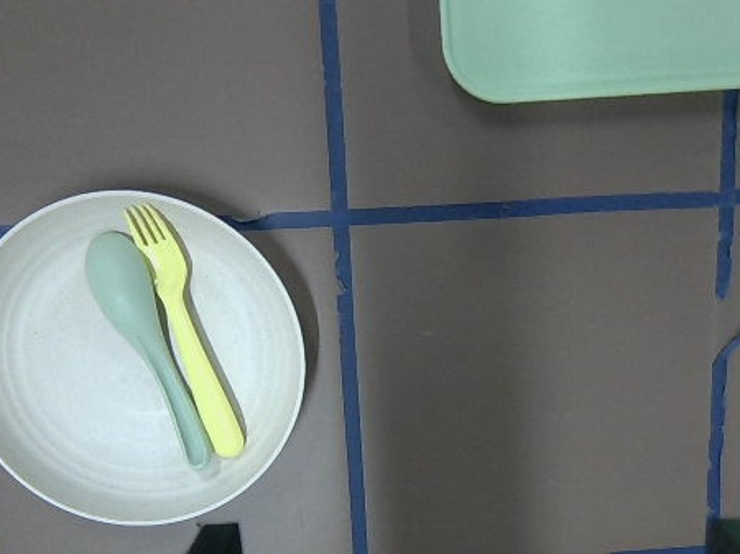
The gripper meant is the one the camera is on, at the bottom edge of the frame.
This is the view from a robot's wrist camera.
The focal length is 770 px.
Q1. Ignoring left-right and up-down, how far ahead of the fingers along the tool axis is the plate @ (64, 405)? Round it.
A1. 30 centimeters

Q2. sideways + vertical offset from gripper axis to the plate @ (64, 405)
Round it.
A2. 23 centimeters to the left; 6 centimeters down

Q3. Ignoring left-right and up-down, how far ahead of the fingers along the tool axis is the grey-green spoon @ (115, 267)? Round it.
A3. 29 centimeters

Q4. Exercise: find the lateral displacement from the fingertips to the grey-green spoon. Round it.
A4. 19 centimeters to the left

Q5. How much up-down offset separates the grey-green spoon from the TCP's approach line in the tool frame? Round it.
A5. 3 centimeters up

